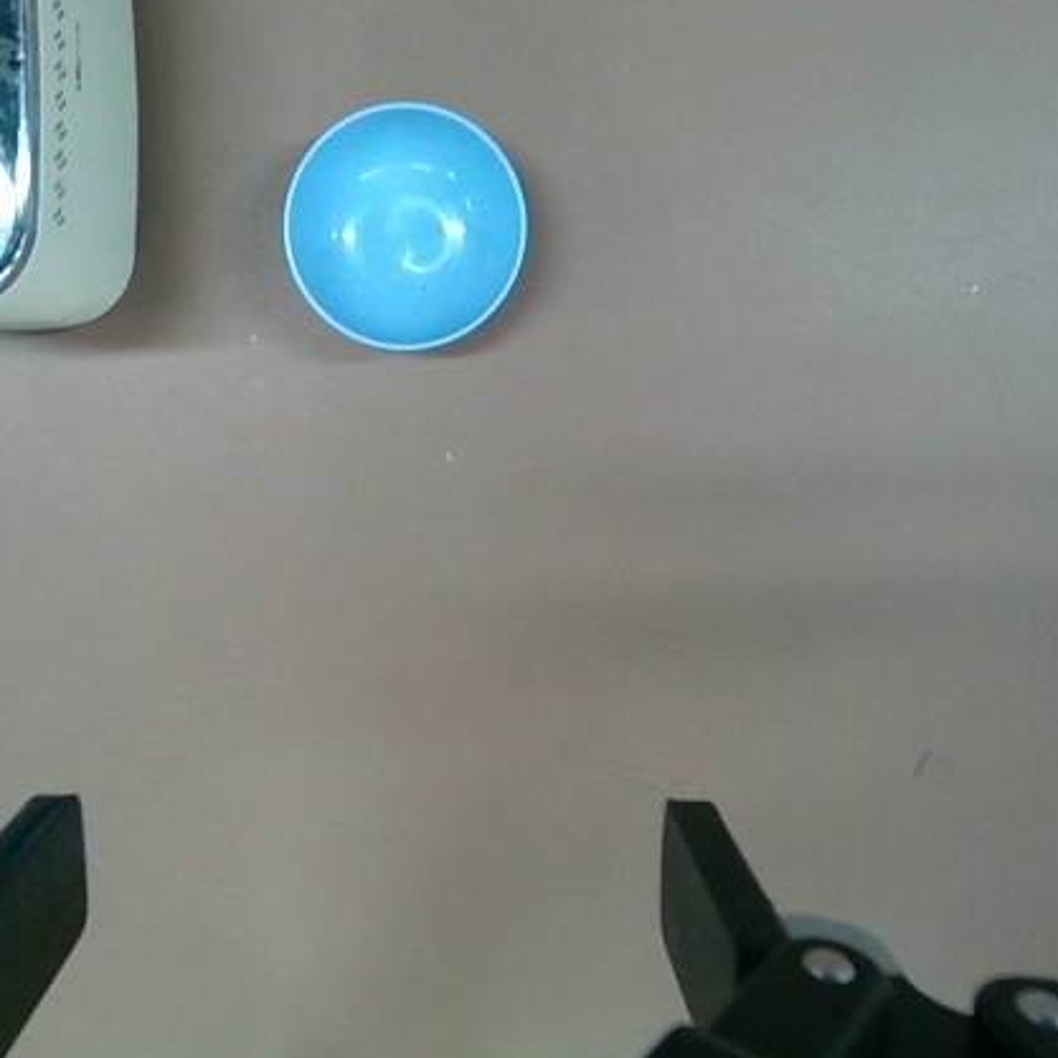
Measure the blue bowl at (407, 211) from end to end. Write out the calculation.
Physical span ~ 13.9 cm
Edges: (405, 102), (405, 348)
Apparent span = 348 - 102 = 246 px
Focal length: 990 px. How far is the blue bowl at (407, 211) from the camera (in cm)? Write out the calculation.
Depth = focal length * physical span / apparent span = 990 * 13.9 / 246 = 55.9 cm
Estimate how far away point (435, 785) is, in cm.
64.4
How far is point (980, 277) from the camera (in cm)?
60.5
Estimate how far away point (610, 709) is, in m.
0.64
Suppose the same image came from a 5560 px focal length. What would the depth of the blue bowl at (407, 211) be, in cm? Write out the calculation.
Depth = focal length * physical span / apparent span = 5560 * 13.9 / 246 = 314.2 cm
